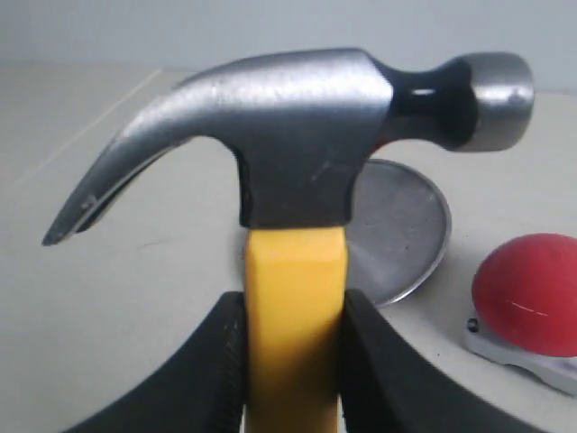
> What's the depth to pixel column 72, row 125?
Around 82.4 cm
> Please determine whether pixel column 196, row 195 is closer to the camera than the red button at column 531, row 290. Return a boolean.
False
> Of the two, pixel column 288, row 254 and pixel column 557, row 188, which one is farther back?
Pixel column 557, row 188
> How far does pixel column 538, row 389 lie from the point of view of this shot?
Around 29.6 cm
